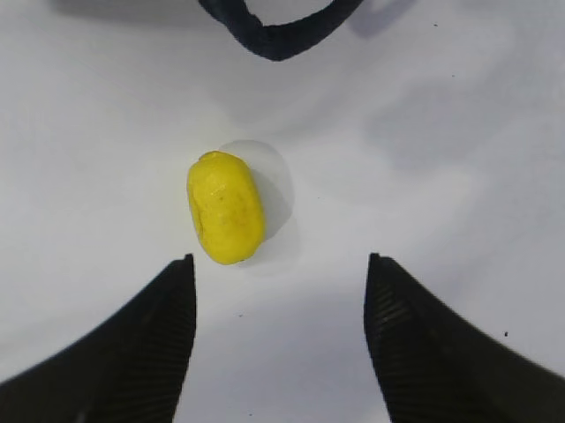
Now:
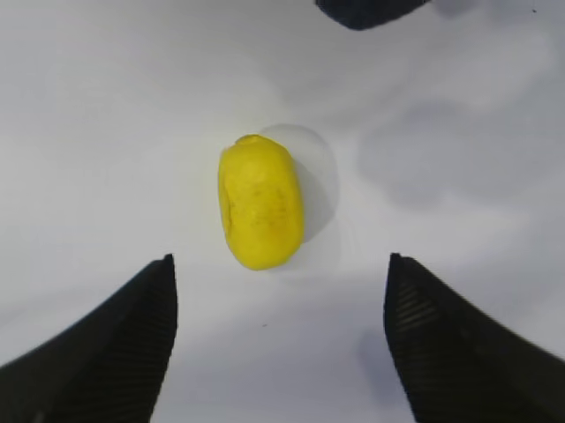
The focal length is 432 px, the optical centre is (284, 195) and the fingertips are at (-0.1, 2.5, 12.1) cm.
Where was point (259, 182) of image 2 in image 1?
[222, 188]
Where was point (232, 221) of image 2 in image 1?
[202, 224]
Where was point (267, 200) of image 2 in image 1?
[230, 203]
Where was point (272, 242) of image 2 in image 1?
[238, 239]
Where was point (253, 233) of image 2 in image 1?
[221, 232]
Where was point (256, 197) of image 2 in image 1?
[221, 202]
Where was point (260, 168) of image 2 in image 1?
[222, 177]
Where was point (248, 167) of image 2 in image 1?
[211, 178]
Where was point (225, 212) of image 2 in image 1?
[196, 217]
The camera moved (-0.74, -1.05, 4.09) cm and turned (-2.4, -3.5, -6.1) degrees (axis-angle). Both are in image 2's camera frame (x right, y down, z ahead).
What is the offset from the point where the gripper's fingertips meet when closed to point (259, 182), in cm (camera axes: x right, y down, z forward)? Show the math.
In image 1: (222, 188)
Lens distortion: small
With the camera's turn undone = (222, 188) rotated by (2.4, 3.5, 6.1) degrees = (251, 165)
Parallax in y = 165 - 182 = -17 px
Pixels from centre = 165 - 195 = -30 px
Depth = (focal length * move down - pixels from centre * move ahead) / parallax = (432 * (-1.05) - (-30) * 4.09) / (-17) = (-453.6 - (-122.7)) / (-17) = -330.9 / (-17) = 19.5 cm
Right of the camera = (x - centre x) * depth / focal length = (259 - 284) * 19.5 / 432 = -1.1 cm
Down from the camera = (y - centre y) * depth / focal length = (182 - 195) * 19.5 / 432 = -0.6 cm
Offset = (right, down, depth) - fingertips = (-1.1, -0.6, 19.5) - (-0.1, 2.5, 12.1) = (-1.0, -3.1, 7.4) cm
Between the fingers? no
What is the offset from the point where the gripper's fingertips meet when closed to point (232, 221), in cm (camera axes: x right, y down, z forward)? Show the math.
In image 1: (202, 224)
Lens distortion: small
With the camera's turn undone = (202, 224) rotated by (2.4, 3.5, 6.1) degrees = (227, 198)
Parallax in y = 198 - 221 = -23 px
Pixels from centre = 198 - 195 = 3 px
Depth = (focal length * move down - pixels from centre * move ahead) / parallax = (432 * (-1.05) - 3 * 4.09) / (-23) = (-453.6 - 12.27) / (-23) = -465.87 / (-23) = 20.3 cm
Right of the camera = (x - centre x) * depth / focal length = (232 - 284) * 20.3 / 432 = -2.4 cm
Down from the camera = (y - centre y) * depth / focal length = (221 - 195) * 20.3 / 432 = 1.2 cm
Offset = (right, down, depth) - fingertips = (-2.4, 1.2, 20.3) - (-0.1, 2.5, 12.1) = (-2.3, -1.3, 8.2) cm
Between the fingers? no
